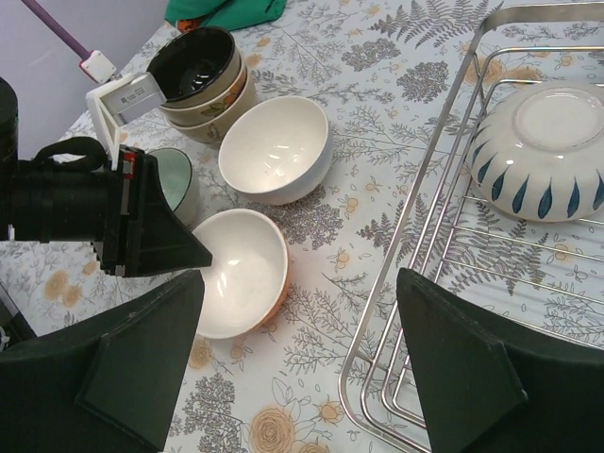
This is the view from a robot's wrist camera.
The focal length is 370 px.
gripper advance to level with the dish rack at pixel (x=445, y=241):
0.12 m
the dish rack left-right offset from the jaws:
Right 0.13 m
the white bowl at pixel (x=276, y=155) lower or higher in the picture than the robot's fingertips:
Higher
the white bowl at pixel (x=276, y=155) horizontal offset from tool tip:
Left 0.03 m
